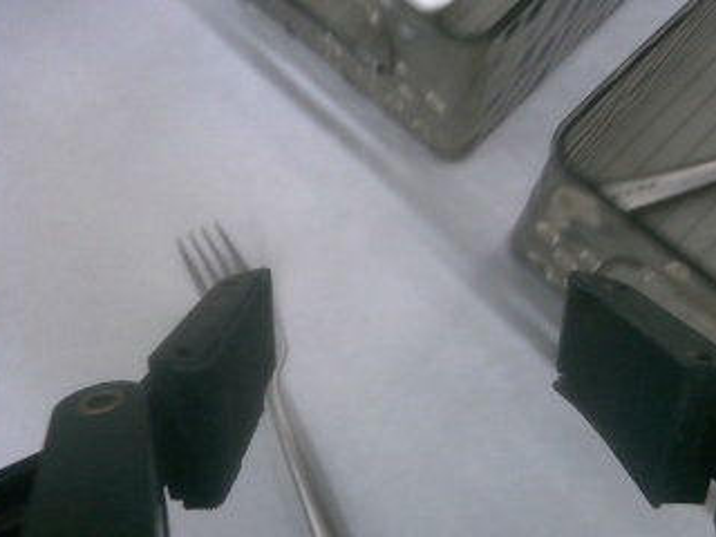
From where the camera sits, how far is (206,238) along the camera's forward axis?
0.699 feet

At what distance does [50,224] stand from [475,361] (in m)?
0.196

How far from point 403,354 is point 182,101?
15.7cm

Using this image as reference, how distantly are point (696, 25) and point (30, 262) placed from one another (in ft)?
0.900

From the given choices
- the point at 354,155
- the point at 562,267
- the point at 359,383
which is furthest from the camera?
the point at 354,155

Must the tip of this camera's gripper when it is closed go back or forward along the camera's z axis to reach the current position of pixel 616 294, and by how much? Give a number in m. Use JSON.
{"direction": "back", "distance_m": 0.028}

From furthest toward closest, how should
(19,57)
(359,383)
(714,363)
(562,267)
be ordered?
1. (19,57)
2. (359,383)
3. (562,267)
4. (714,363)

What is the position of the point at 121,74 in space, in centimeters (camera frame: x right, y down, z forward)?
(-11.5, -9.5, 24.1)

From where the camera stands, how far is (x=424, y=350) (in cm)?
19.1

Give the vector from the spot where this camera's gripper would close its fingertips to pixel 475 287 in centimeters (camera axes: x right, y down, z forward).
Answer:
(3.5, 0.1, 8.3)

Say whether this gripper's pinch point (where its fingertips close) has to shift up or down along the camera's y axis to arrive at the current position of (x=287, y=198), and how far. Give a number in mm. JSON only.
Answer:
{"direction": "up", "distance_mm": 37}

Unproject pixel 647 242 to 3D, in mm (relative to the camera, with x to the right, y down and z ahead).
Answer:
(72, -6, 118)

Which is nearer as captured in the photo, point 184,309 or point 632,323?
point 632,323

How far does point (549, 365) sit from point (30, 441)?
208 millimetres

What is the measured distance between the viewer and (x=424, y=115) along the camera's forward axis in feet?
0.618

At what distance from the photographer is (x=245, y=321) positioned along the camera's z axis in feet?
0.270

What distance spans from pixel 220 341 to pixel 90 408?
1.9cm

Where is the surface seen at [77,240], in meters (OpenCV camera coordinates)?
(-0.125, -0.012, 0.219)

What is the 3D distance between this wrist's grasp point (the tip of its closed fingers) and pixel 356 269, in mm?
91

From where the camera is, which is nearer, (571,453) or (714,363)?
(714,363)

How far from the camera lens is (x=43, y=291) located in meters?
0.215

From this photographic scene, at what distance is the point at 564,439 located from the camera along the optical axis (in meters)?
0.177

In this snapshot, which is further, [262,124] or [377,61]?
[262,124]

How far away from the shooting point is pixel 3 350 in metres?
0.209

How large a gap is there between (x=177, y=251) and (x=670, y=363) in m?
0.191

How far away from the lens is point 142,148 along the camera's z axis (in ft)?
0.749

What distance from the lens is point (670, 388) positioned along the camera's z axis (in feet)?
0.219
